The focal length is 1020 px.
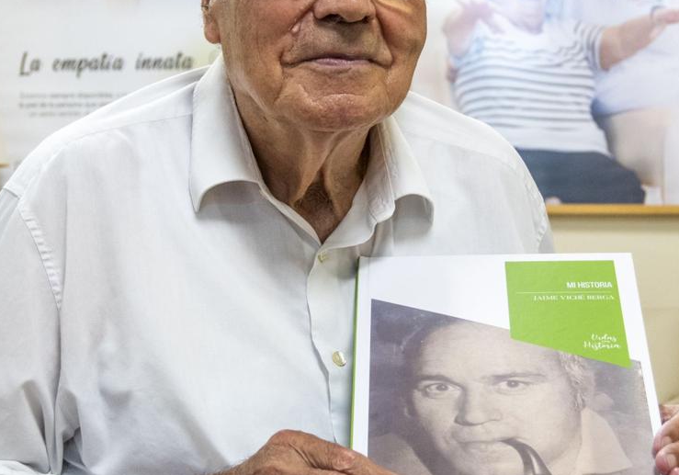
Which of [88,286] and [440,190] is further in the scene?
[440,190]

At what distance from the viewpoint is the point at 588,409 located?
1.03 m

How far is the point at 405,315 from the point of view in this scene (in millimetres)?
1132

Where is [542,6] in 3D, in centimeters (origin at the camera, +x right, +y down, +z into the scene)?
(68, -78, 340)

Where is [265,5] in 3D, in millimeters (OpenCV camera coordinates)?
(-89, -281, 1235)

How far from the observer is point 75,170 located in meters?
1.27

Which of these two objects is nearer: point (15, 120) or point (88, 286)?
point (88, 286)

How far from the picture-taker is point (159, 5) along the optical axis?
3.63 meters

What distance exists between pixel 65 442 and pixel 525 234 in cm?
69

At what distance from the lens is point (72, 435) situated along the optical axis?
1.25 metres

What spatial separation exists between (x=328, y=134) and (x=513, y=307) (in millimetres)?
324

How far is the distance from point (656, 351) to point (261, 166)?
2055mm

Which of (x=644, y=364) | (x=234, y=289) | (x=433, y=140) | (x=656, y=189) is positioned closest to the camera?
(x=644, y=364)

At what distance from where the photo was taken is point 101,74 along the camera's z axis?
3.67 m

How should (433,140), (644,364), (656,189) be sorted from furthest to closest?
1. (656,189)
2. (433,140)
3. (644,364)

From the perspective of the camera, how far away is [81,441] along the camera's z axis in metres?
1.24

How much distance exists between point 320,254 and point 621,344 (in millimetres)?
401

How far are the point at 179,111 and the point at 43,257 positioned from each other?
284 mm

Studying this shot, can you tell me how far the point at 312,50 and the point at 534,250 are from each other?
0.51 metres

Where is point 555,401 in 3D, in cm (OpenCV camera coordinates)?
(22, 17, 103)

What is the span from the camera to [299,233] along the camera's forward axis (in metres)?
1.32

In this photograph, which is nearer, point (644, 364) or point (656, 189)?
point (644, 364)

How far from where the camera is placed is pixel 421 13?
4.24ft
